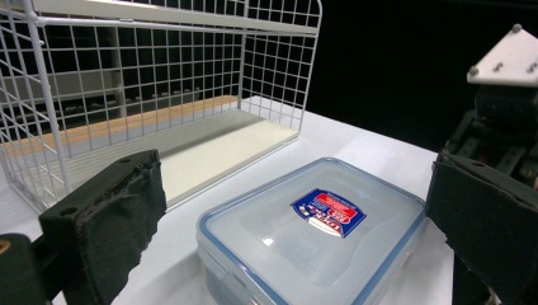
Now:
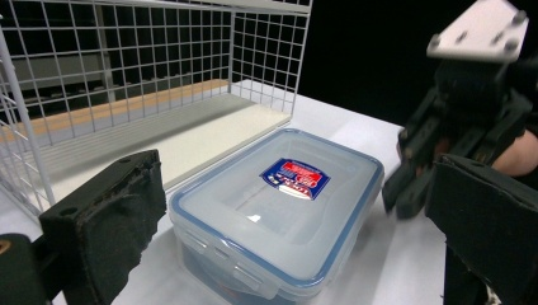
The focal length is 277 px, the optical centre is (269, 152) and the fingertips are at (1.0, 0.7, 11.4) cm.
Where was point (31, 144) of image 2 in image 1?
[58, 154]
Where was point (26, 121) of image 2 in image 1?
[55, 132]
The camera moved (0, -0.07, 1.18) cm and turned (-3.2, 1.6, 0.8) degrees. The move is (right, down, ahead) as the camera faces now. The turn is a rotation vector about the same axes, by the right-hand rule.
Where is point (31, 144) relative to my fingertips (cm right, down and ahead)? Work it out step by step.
Match in image 1: (58, 154)
Lens distortion: small
Corrected for the turn = (58, 154) rotated by (3.2, -1.6, -0.8) degrees = (45, 141)
Shift in x = 45 - 31 = 14 px
Pixels from centre = 45 - 269 = -224 px
Depth = (focal length · move right - pixels from centre · move ahead) / shift = (277 · 0 - (-224) · 1.18) / 14 = (0 - (-264.32)) / 14 = 264.32 / 14 = 18.9 cm
Right of the camera ≈ -16.5 cm
Down from the camera ≈ -0.6 cm
Offset = (right, down, depth) - fingertips = (-16.5, -0.6, 18.9) - (1.0, 0.7, 11.4) = (-17.5, -1.3, 7.5) cm
Would closing now pinch that exact spot? no
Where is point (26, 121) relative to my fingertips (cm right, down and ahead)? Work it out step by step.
Match in image 1: (55, 132)
Lens distortion: small
Corrected for the turn = (55, 132) rotated by (3.2, -1.6, -0.8) degrees = (41, 119)
Shift in x = 41 - 26 = 15 px
Pixels from centre = 41 - 269 = -228 px
Depth = (focal length · move right - pixels from centre · move ahead) / shift = (277 · 0 - (-228) · 1.18) / 15 = (0 - (-269.04)) / 15 = 269.04 / 15 = 17.9 cm
Right of the camera ≈ -15.9 cm
Down from the camera ≈ -2.1 cm
Offset = (right, down, depth) - fingertips = (-15.9, -2.1, 17.9) - (1.0, 0.7, 11.4) = (-16.9, -2.8, 6.5) cm
Would closing now pinch that exact spot? no
